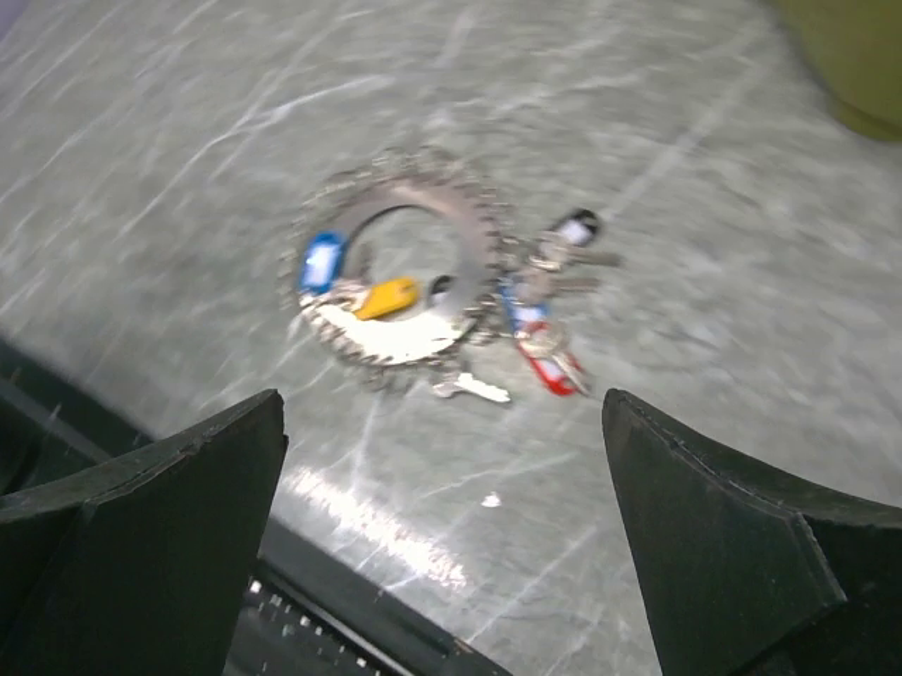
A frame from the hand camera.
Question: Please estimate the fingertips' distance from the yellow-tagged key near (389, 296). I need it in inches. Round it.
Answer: 9

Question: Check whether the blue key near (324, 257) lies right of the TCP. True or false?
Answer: False

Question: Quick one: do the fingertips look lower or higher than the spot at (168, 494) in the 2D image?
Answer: Higher

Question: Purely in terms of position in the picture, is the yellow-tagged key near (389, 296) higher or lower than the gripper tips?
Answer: Higher

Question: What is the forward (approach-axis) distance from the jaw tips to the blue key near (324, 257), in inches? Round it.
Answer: 8

